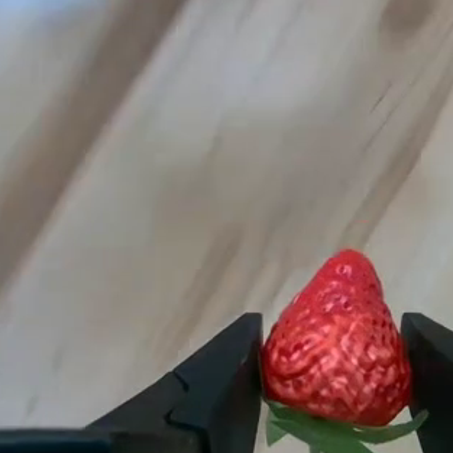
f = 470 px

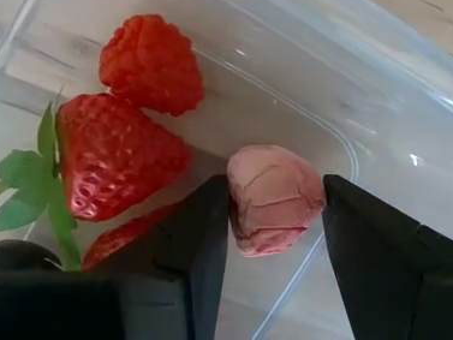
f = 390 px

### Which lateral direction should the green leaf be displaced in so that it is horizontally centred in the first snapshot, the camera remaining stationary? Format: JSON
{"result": "left"}

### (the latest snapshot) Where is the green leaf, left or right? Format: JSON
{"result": "left"}

